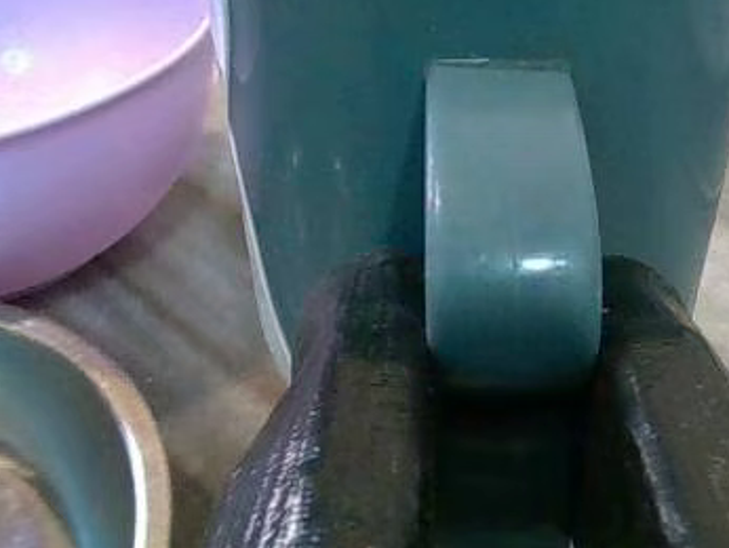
1. Where along the depth axis is the spot at (555, 140), counting from the camera? (Unit: m) No need to be exact. Use a full sentence.
The depth of the spot at (555, 140) is 0.08 meters.
2. How far is the spot at (555, 140) to the spot at (578, 485)? (Unit: m) No need to be exact. Use a full sentence.
The actual distance between the spot at (555, 140) and the spot at (578, 485) is close to 0.03 meters.
3. which one closer to camera, the spot at (498, 34) or the spot at (70, 475)? Use a full sentence.
From the camera's viewpoint, the closer of the spot at (498, 34) and the spot at (70, 475) is the spot at (498, 34).
4. How far is the spot at (578, 485) from me, looking through this camera? (Unit: m) No need to be exact. Use a full sentence.
The depth at the spot at (578, 485) is 0.08 meters.
5. I need to know: is the spot at (578, 201) over 0.04 meters from the camera?
yep
6. Is the camera more than 0.03 meters away from the spot at (475, 237)?
yep
